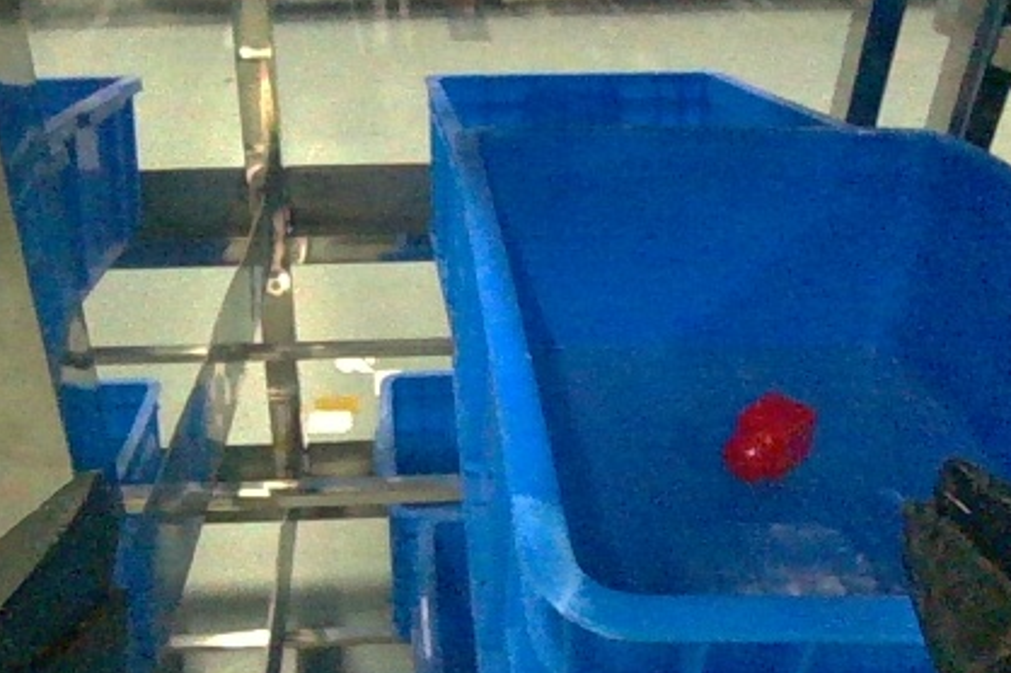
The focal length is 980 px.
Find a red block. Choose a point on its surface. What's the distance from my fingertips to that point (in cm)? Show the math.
Where the fingertips would meet: at (520, 486), depth ≈ 10.0 cm
Red block: at (767, 446), depth ≈ 55.6 cm
Ahead = object depth - fingertip depth = 55.6 - 10.0 = 45.6 cm
Right of the fingertips ≈ 18.1 cm
Down from the fingertips ≈ 8.1 cm
Total distance = sqrt(ahead^2 + right^2 + down^2) = sqrt(45.6^2 + 18.1^2 + 8.1^2) = 49.7 cm
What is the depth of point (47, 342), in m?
0.280
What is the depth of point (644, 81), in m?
1.075
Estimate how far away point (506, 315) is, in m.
0.384
